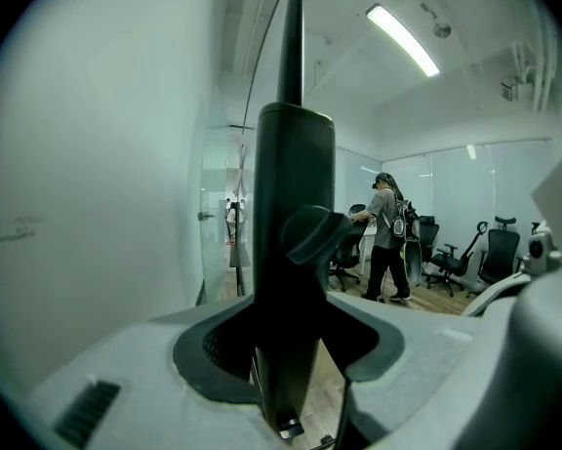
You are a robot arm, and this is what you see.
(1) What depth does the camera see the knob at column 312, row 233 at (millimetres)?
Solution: Close to 72 mm.
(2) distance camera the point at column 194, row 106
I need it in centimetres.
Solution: It's roughly 105.7 cm from the lens.
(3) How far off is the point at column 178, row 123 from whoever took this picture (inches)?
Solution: 32.2 in or so.
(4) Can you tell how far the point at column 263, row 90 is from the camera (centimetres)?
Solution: Around 204.4 cm.
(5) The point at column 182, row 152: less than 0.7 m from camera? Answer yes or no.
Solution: No
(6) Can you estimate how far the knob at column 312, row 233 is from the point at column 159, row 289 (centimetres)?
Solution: 103.0 cm or so.
